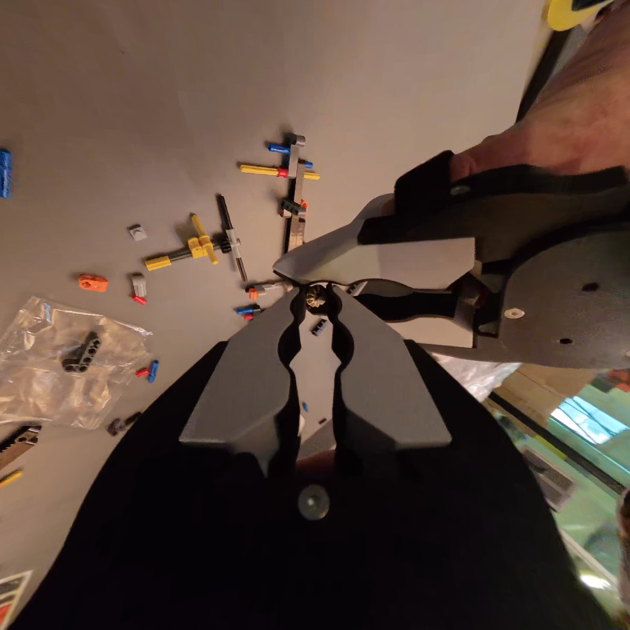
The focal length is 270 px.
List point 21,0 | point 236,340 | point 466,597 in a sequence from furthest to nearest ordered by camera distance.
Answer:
point 21,0
point 236,340
point 466,597

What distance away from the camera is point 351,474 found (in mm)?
72

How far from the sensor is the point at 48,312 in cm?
18.9

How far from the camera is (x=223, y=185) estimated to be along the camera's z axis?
208mm

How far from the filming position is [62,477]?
266mm

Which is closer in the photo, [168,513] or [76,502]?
[168,513]

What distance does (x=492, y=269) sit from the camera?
0.315ft

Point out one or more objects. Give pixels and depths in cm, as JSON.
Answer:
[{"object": "plastic bag", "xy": [63, 361], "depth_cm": 20.7}, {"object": "yellow cross-axle assembly", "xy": [200, 249], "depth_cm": 20.6}, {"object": "table", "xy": [308, 60], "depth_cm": 19.4}, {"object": "small tan gear", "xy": [315, 300], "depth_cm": 15.3}]

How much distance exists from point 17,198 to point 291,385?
19.7 centimetres

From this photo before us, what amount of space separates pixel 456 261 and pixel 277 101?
187 mm

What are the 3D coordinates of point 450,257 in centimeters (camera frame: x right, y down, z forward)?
(4.9, -2.1, 9.7)

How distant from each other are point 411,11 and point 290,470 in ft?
1.082

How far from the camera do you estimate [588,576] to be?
10.799ft

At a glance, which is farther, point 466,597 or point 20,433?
point 20,433

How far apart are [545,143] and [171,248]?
22.4 cm

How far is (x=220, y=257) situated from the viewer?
23.7cm

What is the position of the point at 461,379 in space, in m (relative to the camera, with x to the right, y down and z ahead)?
(0.216, 0.095, 0.399)

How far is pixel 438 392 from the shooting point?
76mm
